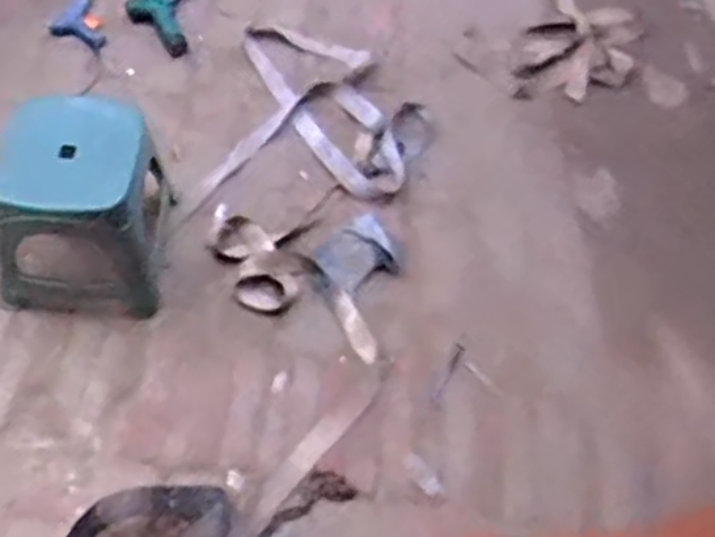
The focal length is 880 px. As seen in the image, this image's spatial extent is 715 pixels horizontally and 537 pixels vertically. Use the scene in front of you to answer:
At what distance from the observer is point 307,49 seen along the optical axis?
1965mm

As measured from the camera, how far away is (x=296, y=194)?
1803mm

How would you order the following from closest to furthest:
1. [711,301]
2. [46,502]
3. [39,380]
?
[46,502] → [39,380] → [711,301]

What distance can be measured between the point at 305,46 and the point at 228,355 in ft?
2.45

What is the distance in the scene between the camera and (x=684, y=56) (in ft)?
6.88

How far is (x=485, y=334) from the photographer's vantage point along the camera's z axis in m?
1.73

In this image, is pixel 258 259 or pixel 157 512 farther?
pixel 258 259

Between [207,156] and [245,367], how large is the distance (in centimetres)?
45.3

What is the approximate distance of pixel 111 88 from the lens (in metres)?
1.87

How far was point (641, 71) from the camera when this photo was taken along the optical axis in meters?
2.06

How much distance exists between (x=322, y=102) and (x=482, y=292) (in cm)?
53.1

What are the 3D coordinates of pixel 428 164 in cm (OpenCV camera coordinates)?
(15.2, -22.8, 190.0)

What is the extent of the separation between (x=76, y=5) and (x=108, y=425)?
93.2 centimetres

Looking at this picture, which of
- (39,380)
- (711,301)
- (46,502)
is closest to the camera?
(46,502)

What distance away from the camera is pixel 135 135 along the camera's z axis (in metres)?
1.46

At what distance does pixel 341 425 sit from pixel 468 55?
2.945ft

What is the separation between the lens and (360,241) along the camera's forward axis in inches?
70.03

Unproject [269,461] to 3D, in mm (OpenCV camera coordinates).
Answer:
(-155, 324, 1586)

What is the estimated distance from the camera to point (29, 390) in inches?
64.63

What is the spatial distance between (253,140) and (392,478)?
0.72m

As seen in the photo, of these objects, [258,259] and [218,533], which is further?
[258,259]

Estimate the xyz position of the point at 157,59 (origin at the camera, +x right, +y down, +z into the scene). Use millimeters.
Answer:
(-439, -458, 1874)
